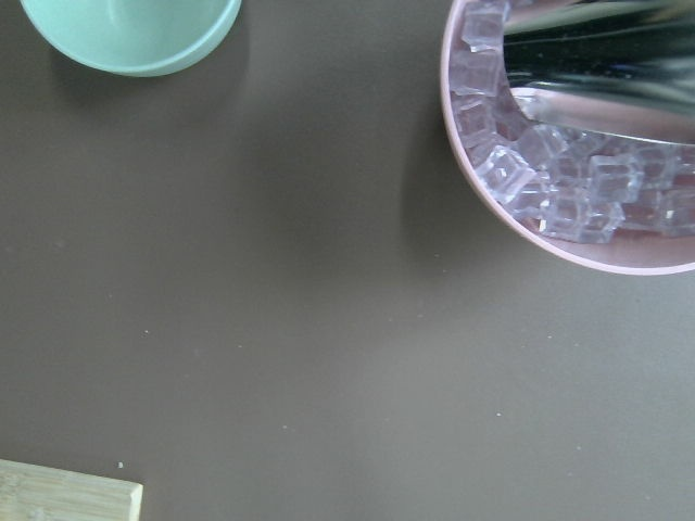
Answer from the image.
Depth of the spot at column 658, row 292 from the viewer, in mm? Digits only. 340
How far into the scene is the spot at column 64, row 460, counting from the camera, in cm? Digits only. 35
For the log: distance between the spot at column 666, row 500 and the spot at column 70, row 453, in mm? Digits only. 416
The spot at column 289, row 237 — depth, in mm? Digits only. 345
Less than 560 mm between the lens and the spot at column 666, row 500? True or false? True
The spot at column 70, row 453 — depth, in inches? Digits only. 14
